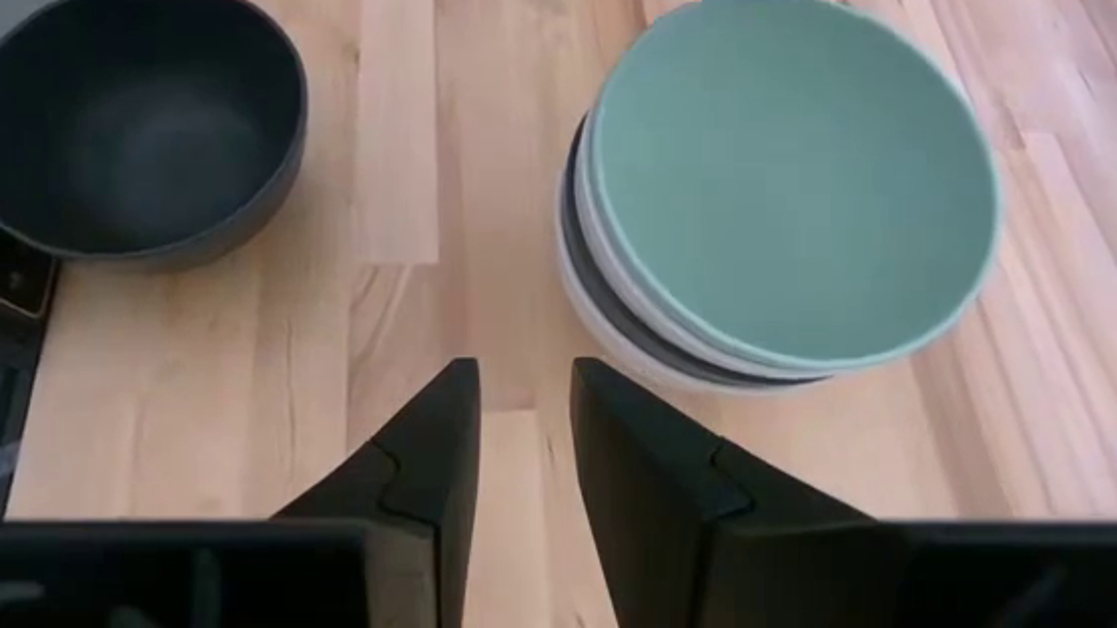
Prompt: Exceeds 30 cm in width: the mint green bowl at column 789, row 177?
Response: No.

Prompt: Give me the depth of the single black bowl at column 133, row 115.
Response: 33.6 cm.

